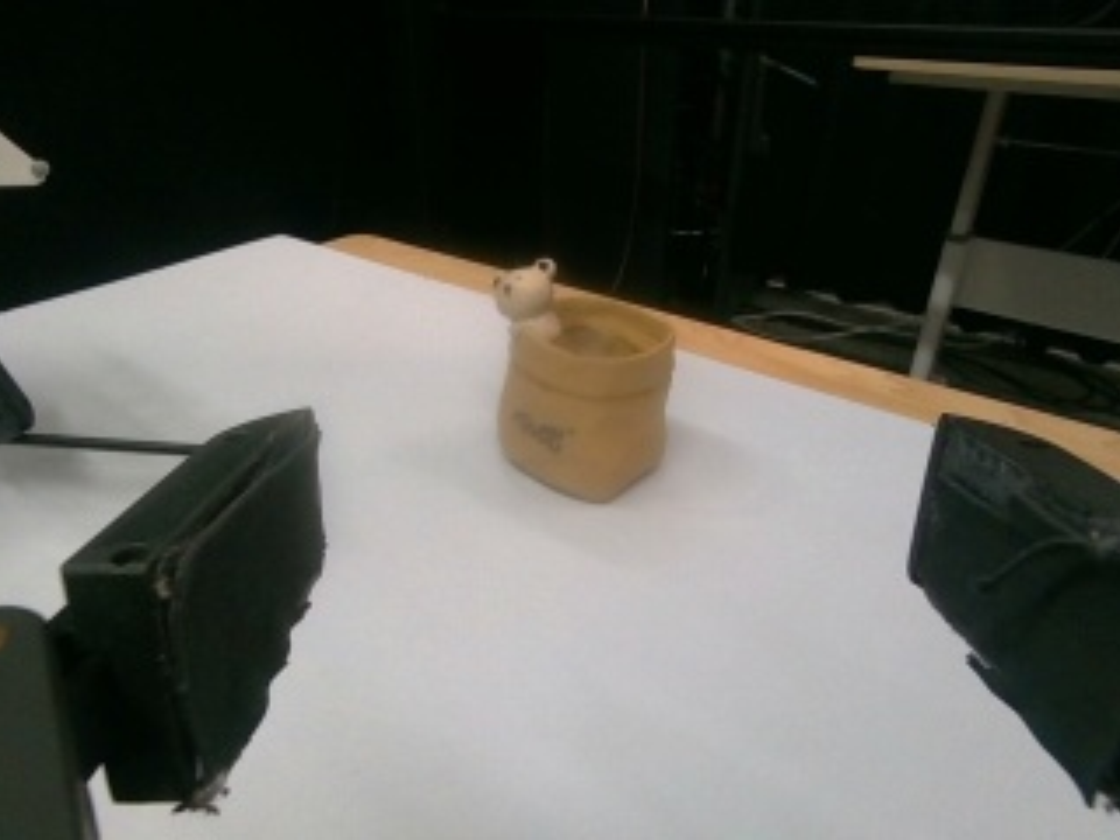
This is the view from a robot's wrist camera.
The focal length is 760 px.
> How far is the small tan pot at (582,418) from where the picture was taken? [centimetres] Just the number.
34.1
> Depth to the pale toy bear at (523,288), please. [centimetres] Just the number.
34.1
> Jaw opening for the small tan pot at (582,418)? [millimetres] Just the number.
77
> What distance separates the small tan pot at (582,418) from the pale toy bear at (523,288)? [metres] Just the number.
0.064
